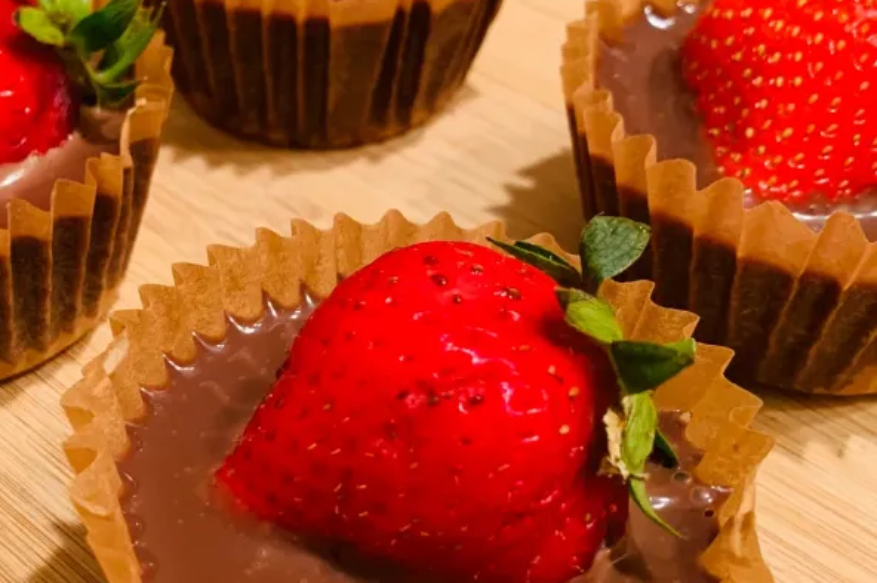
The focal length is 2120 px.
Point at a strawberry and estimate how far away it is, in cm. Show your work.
Location: (465, 413)
Edges: (217, 480), (692, 351)
Apparent size = √((692 − 217)² + (480 − 351)²) = 492 px
Physical size ≈ 4.6 cm
Distance from the camera = focal length × physical size ÷ apparent size = 2120 × 4.6 ÷ 492 = 19.8 cm
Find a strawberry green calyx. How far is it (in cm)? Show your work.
Location: (622, 354)
Edges: (587, 224), (670, 531)
Apparent size = √((670 − 587)² + (531 − 224)²) = 318 px
Physical size ≈ 2.9 cm
Distance from the camera = focal length × physical size ÷ apparent size = 2120 × 2.9 ÷ 318 = 19.3 cm
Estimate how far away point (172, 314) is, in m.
0.229
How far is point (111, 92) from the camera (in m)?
0.252
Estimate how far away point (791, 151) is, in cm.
24.2
